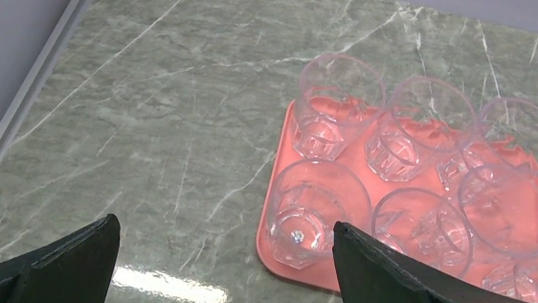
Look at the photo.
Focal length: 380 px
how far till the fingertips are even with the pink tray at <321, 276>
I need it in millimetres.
83 mm
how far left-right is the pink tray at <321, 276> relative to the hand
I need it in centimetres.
8.4 cm right
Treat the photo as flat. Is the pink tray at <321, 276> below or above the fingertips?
below
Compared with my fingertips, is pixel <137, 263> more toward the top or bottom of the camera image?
bottom
